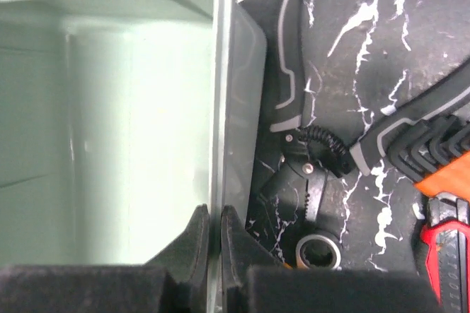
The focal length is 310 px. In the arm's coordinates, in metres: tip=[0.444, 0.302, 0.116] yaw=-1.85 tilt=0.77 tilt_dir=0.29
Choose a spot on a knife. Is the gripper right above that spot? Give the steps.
Knife: at (462, 85)
Spot straight below the gripper: (265, 168)
Gap right in the image ≈ 0.112 m
Gap up in the image ≈ 0.059 m
Image right, in the arm's axes = (cos(yaw), sin(yaw)) = (cos(-1.85), sin(-1.85)) = (-0.276, -0.961)
Image up, in the arm's axes = (-sin(yaw), cos(yaw)) = (0.961, -0.276)
Move = gap right × image right + gap up × image up = 0.112 × (-0.276, -0.961) + 0.059 × (0.961, -0.276) = (0.026, -0.124) m
Goal = tip + move = (0.444, 0.302) + (0.026, -0.124) = (0.470, 0.178) m
Length of the move = √(0.026² + (-0.124)²) = 0.127 m
Lined up (within 0.02 m)? 0.127 ≥ 0.02, so no
